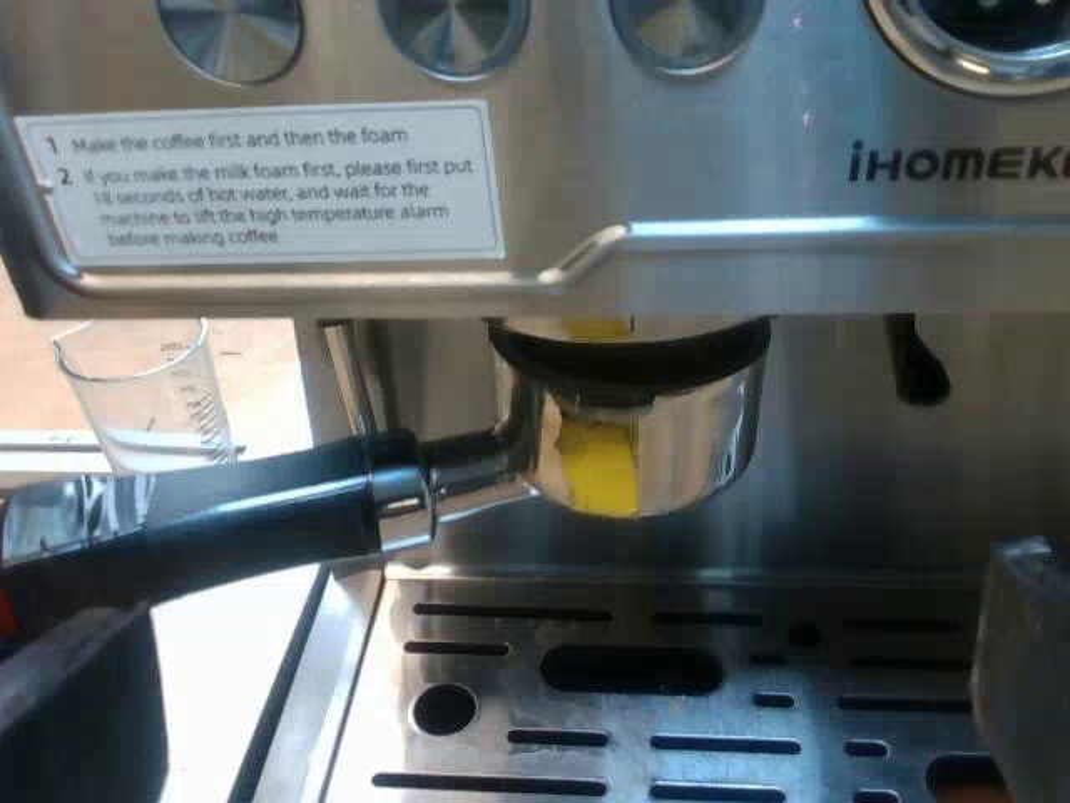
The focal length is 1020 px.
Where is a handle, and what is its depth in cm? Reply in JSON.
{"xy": [251, 511], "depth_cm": 20.5}
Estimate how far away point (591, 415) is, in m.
0.201
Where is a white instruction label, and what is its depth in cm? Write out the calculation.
Pixel: (268, 181)
Endpoints: (40, 193), (495, 182)
Span in pixels = √((495 − 40)² + (193 − 182)²) = 455 px
True span ≈ 6.9 cm
Distance = focal length × true span ÷ span in pixels = 1020 × 6.9 ÷ 455 = 15.5 cm
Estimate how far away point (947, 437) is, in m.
0.309
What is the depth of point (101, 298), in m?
0.166
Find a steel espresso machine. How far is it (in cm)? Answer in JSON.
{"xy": [803, 251], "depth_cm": 15.2}
